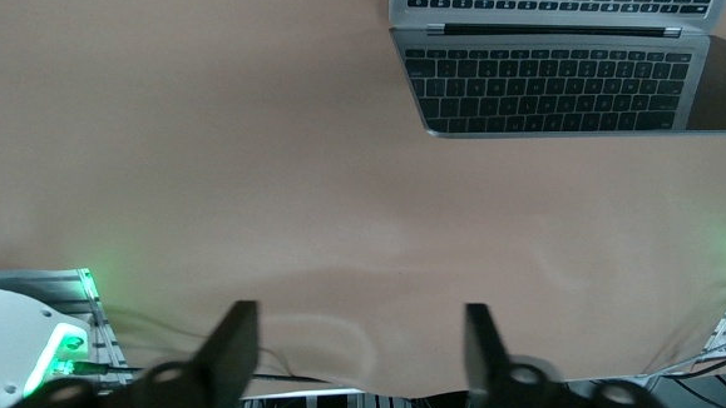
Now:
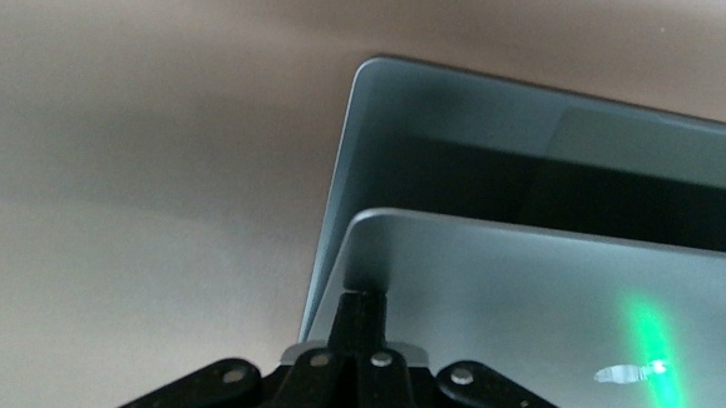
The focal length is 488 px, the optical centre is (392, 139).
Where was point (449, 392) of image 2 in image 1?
on the gripper
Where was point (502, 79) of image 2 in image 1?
out of view
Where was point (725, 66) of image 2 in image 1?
out of view
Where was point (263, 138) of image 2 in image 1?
out of view
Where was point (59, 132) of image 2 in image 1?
out of view
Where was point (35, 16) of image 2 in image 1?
out of view
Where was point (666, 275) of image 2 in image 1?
out of view
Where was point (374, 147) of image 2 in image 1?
out of view
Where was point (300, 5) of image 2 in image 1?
out of view
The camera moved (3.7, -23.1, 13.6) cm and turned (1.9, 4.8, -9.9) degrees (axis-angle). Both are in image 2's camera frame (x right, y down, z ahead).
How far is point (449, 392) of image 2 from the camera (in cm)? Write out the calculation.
In image 1: it moves with the camera, so can't triangulate
Depth ≈ 10.5 cm
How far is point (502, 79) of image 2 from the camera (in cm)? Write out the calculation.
In image 1: out of view, so can't triangulate
Depth ≈ 19.2 cm
